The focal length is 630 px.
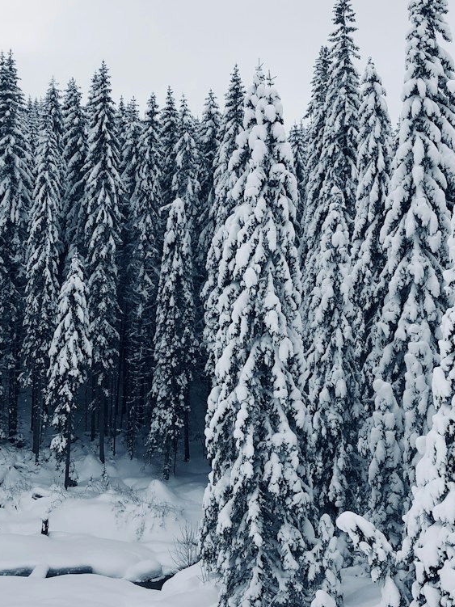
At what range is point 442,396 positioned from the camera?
1269 centimetres

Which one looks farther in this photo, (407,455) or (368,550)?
(407,455)

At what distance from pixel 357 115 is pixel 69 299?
16592mm

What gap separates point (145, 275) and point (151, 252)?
1391 mm

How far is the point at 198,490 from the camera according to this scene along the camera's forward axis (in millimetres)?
35143

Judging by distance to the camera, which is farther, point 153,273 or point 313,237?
point 153,273

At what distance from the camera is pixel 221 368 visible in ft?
56.6

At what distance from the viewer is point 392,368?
18112 millimetres

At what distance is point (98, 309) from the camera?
34.7m

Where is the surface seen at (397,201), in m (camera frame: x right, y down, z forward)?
(4.75, -2.85, 17.74)

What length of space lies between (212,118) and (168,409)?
18.8 meters

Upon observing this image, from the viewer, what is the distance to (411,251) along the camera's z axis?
57.9 ft

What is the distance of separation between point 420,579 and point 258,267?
8.40 metres

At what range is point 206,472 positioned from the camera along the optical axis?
39.1 meters

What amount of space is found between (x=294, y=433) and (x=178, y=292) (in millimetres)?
18866

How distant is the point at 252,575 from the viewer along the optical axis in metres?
16.9

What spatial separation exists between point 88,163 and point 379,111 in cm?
1916

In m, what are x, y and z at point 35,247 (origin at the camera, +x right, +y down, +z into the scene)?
(-10.65, -3.10, 34.52)

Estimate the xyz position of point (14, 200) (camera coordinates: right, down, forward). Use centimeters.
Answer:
(-1187, -573, 3465)

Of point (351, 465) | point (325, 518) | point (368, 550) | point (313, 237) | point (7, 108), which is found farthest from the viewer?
point (7, 108)

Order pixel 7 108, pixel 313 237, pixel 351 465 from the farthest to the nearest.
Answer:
1. pixel 7 108
2. pixel 313 237
3. pixel 351 465

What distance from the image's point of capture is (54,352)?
32334mm

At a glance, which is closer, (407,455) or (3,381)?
(407,455)
